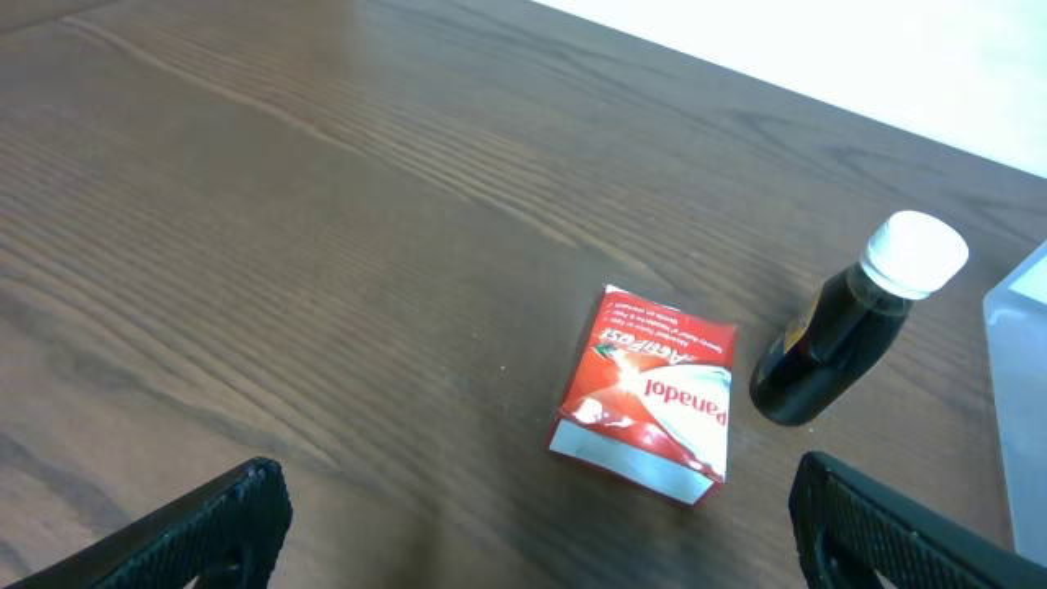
the white cap at pixel 913,256 - width: 0.035 m
the red packet at pixel 642,416 width, estimated: 0.067 m
the white cap at pixel 913,256 distance to camera: 0.197 m
spatial distance the white cap at pixel 913,256 to the red packet at pixel 642,416: 0.119 m
